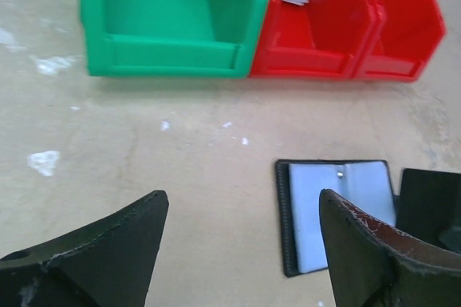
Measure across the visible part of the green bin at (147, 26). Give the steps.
Real size ~ 12.1 cm
Edges: (80, 14), (264, 14)
Size in pixels = 264 - 80 = 184 px
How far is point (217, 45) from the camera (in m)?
0.235
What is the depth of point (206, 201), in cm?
25.2
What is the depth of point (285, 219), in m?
0.278
